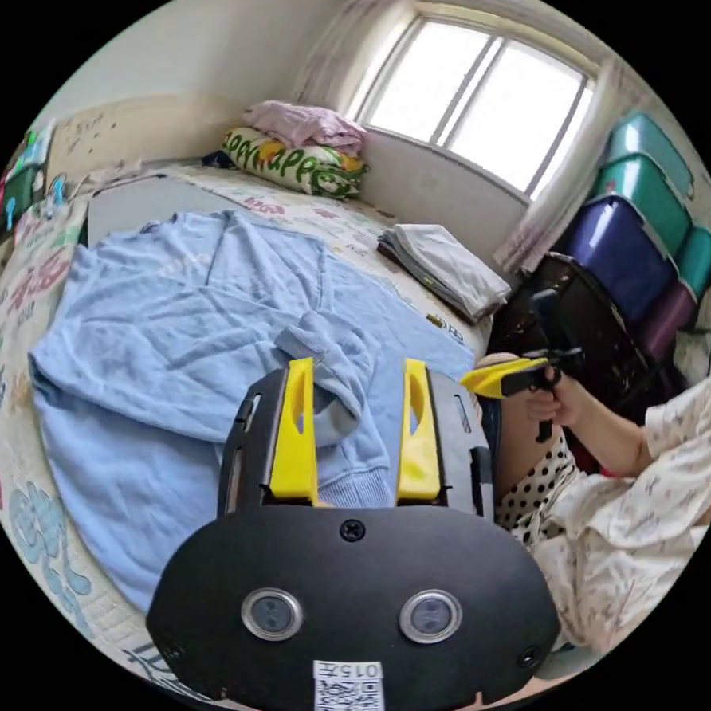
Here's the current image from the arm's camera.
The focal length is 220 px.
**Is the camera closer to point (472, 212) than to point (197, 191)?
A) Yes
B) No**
B

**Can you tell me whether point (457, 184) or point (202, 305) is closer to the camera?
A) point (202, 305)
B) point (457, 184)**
A

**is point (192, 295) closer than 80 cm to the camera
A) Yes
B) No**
A

